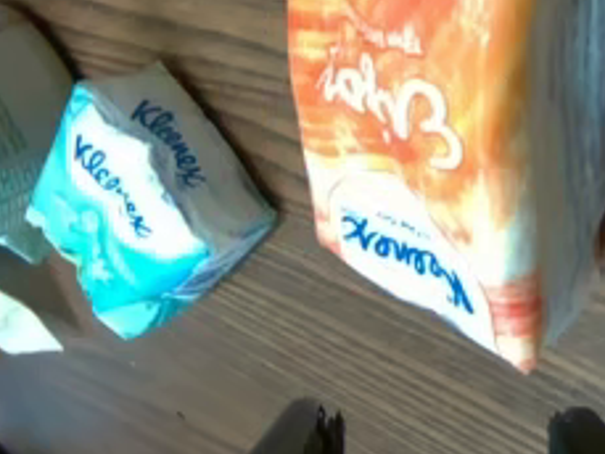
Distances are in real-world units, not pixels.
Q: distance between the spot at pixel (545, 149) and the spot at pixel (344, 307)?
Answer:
4.4 in.
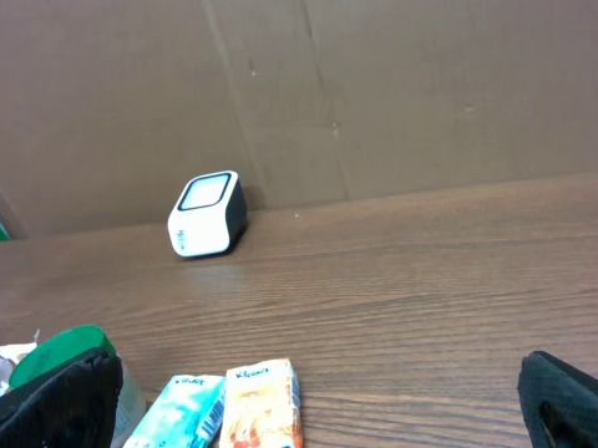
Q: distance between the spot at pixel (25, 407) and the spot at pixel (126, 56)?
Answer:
27.5 in.
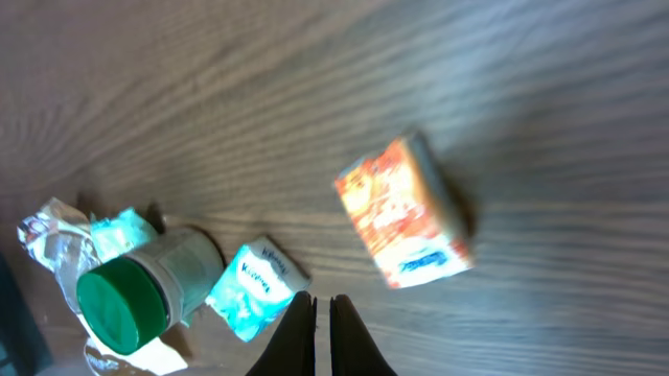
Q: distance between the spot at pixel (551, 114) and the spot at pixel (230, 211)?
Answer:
8.7 in.
